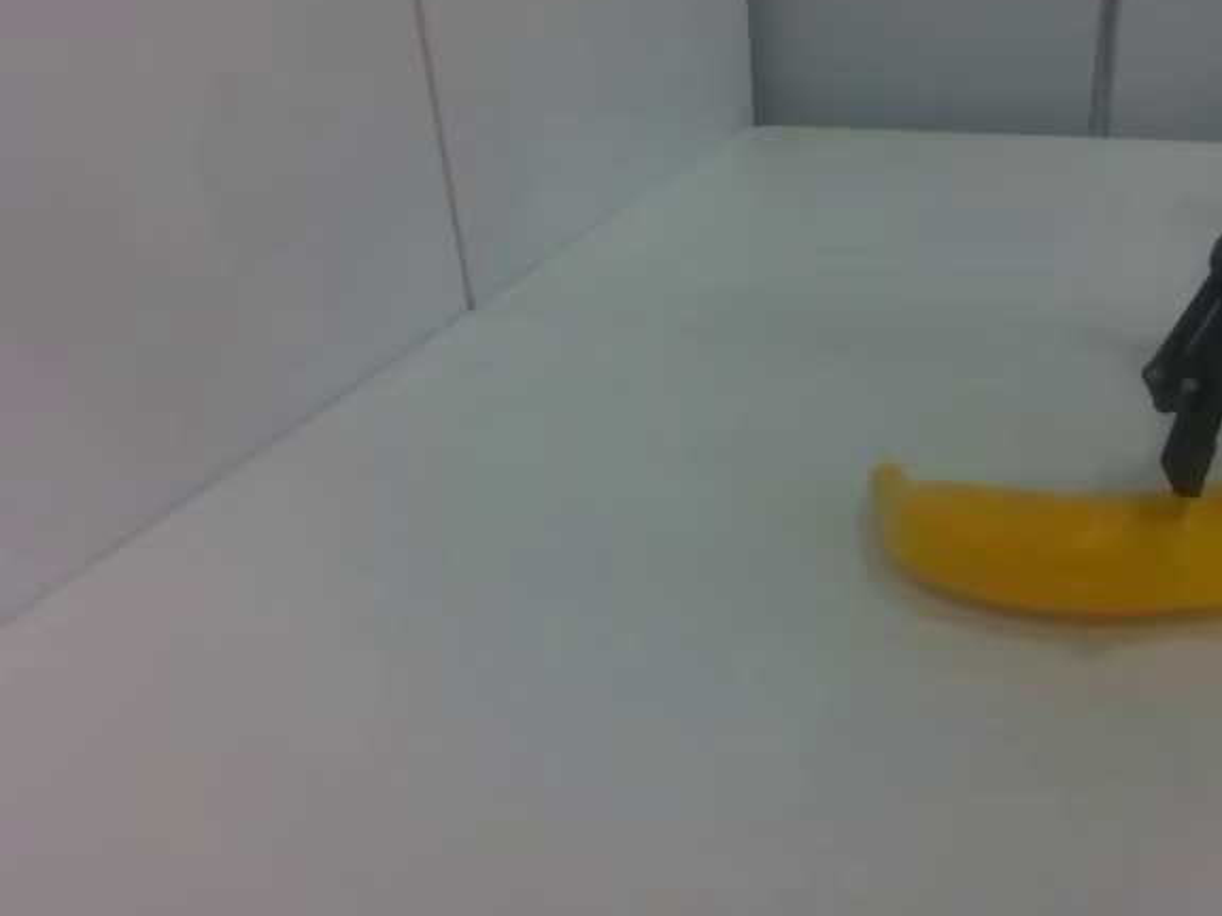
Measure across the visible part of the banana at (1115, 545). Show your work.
Actual span ~ 4.0 cm
Opposite edges: (1115, 496), (1115, 621)
Span in the image = 621 - 496 = 125 px
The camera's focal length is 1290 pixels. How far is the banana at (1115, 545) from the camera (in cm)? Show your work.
Depth = focal length * actual span / span in the image = 1290 * 4.0 / 125 = 41.3 cm
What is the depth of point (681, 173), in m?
0.883
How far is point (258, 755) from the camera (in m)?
0.384
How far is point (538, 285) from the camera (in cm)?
72.3
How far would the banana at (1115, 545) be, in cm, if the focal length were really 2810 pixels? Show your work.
Depth = focal length * actual span / span in the image = 2810 * 4.0 / 125 = 89.9 cm
